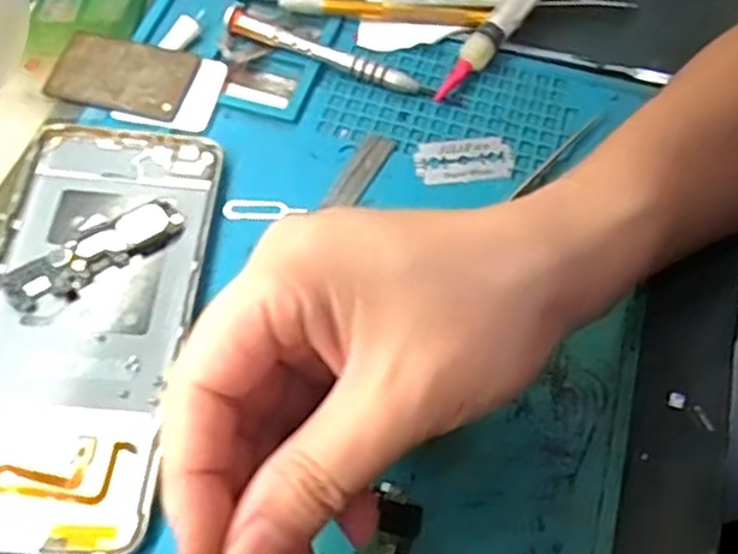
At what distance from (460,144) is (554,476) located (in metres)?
0.143

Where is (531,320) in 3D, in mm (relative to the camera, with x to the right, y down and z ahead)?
(42, 11, 195)

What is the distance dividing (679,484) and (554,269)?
115 mm

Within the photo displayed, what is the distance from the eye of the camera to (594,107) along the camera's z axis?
333 millimetres

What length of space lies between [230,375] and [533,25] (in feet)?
0.802

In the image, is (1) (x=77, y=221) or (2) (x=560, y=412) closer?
(2) (x=560, y=412)

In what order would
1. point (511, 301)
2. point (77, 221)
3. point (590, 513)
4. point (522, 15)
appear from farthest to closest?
point (522, 15), point (77, 221), point (590, 513), point (511, 301)

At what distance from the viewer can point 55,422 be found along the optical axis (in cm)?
27.2

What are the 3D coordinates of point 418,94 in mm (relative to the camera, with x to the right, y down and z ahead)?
(23, -83, 336)

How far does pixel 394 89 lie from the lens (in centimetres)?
33.8

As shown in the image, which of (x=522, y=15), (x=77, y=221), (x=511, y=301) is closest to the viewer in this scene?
(x=511, y=301)

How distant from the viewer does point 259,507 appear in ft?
0.632

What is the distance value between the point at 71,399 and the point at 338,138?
147mm

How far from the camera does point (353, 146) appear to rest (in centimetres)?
32.6

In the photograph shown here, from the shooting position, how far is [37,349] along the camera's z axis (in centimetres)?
28.3

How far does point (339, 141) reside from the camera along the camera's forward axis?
329 mm

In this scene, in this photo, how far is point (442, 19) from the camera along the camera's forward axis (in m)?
0.356

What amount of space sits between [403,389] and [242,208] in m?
0.149

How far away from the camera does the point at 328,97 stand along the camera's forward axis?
338 millimetres

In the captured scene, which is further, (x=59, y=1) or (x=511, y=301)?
(x=59, y=1)

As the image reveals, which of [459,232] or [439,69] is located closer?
[459,232]

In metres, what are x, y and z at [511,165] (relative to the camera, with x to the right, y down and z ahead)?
(0.062, -0.049, 0.321)

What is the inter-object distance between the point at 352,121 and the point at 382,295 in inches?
6.32
